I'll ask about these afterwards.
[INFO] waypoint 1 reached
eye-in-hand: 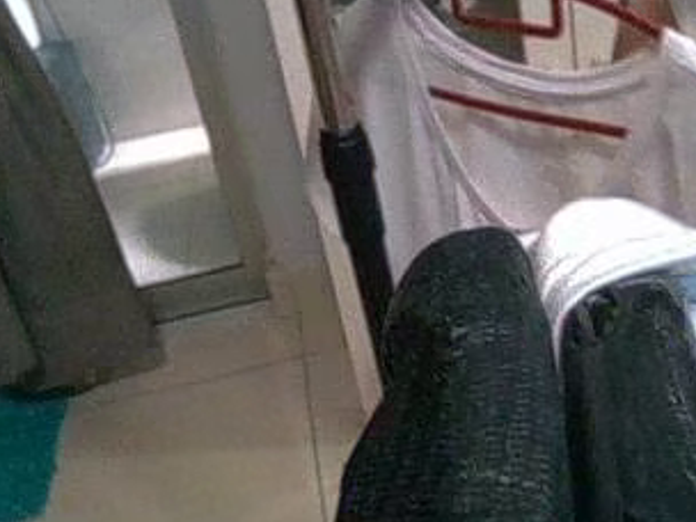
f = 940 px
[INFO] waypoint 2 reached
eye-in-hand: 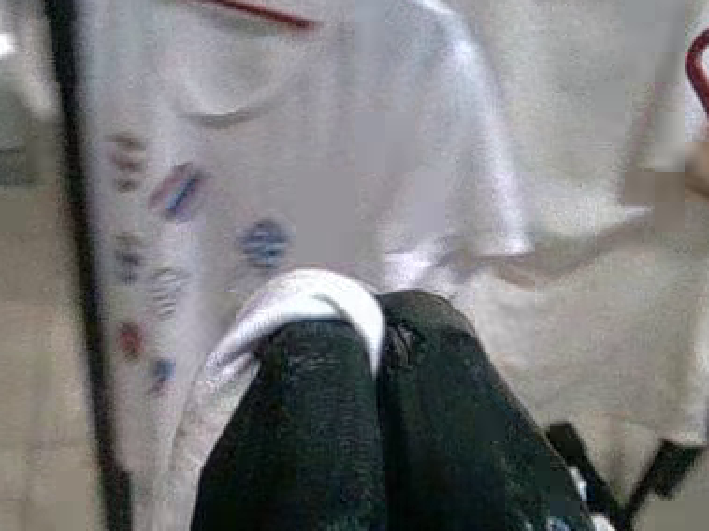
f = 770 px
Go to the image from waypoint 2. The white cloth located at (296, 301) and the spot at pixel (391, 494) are 2.6 centimeters apart.
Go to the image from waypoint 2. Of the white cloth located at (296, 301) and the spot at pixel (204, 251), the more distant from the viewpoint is the spot at pixel (204, 251).
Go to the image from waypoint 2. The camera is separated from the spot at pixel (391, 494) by 7.0 centimeters.
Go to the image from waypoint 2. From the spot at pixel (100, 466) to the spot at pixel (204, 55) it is 45.5 centimeters.
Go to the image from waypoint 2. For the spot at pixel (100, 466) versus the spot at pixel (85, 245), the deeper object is the spot at pixel (100, 466).
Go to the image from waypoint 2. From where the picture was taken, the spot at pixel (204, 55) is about 53.4 centimeters away.
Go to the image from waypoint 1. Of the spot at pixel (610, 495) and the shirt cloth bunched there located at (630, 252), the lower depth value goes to the spot at pixel (610, 495).
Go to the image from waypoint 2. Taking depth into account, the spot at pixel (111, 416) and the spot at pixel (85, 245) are 21.0 centimeters apart.
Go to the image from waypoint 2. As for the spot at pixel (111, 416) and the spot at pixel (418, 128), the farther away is the spot at pixel (111, 416).
